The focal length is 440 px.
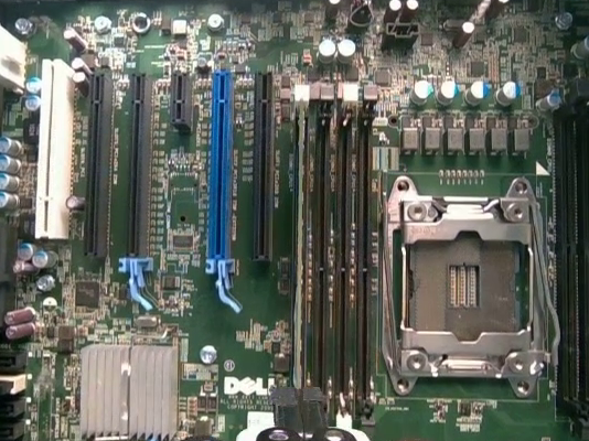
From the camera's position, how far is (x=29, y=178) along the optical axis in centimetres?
21.6

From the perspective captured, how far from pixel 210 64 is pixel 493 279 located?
174mm

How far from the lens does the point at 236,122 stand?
0.715 ft

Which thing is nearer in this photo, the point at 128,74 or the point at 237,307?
the point at 237,307

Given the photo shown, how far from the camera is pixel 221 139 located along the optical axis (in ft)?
0.69

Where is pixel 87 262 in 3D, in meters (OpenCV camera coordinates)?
(-0.104, 0.021, 0.213)

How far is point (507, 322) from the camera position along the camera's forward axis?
207 mm

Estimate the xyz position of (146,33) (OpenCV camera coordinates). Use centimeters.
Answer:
(-7.6, -9.6, 22.2)

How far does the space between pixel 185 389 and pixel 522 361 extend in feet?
0.52

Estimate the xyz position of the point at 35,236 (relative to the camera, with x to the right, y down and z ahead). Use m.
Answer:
(-0.122, 0.007, 0.198)

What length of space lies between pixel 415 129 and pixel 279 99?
0.07m

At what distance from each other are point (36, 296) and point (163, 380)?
79 mm

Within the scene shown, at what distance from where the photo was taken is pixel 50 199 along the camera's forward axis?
201 millimetres

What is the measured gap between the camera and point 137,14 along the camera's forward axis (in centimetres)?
22.2

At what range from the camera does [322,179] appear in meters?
0.21

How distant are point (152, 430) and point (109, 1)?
0.711 feet

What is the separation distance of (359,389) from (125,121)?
0.17 meters

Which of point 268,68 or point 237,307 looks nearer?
point 237,307

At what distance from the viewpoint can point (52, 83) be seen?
0.21 meters

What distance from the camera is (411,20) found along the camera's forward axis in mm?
219
